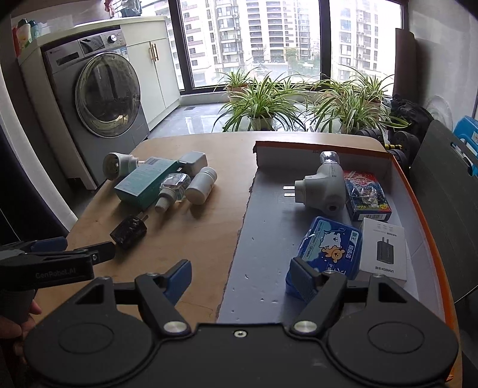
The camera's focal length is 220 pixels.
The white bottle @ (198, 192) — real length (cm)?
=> Approximately 6.1 centimetres.
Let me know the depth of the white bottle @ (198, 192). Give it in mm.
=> Approximately 294 millimetres.
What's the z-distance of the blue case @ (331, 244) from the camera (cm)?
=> Approximately 20.2 centimetres.
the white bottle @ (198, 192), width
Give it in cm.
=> Approximately 3.0 centimetres.
